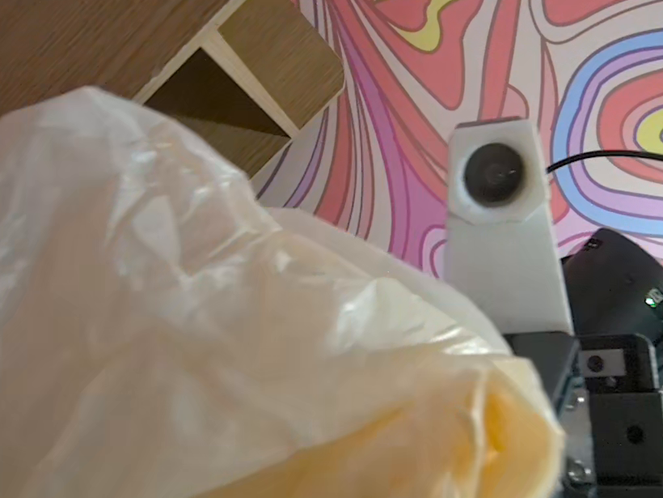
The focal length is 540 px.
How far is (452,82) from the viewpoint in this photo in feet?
2.073

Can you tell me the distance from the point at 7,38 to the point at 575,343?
0.289 metres

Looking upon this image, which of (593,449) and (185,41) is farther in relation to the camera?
(185,41)

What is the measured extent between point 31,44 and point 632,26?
0.617 meters

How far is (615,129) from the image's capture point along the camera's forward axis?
613 mm

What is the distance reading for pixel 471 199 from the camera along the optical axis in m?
0.192

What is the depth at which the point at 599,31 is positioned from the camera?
2.010 ft

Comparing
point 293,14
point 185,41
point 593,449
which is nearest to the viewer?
point 593,449

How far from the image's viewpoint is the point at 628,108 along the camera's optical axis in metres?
0.611

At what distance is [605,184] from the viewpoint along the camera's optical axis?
615 mm

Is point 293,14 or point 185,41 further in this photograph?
point 293,14

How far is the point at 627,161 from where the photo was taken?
0.612 meters

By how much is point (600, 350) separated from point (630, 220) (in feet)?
1.628

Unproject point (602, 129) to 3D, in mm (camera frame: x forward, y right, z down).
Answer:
(614, 320, -130)

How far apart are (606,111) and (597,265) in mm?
434

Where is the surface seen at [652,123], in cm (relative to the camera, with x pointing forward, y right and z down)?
(60.9, 37.6, -13.7)

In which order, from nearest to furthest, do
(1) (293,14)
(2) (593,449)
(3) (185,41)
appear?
(2) (593,449) → (3) (185,41) → (1) (293,14)

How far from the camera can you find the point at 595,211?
2.023 feet

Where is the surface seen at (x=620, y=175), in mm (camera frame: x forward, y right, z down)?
(613, 340, -80)

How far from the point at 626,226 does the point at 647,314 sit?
418 millimetres

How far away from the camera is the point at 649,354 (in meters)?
0.186

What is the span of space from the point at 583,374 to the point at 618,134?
0.517m
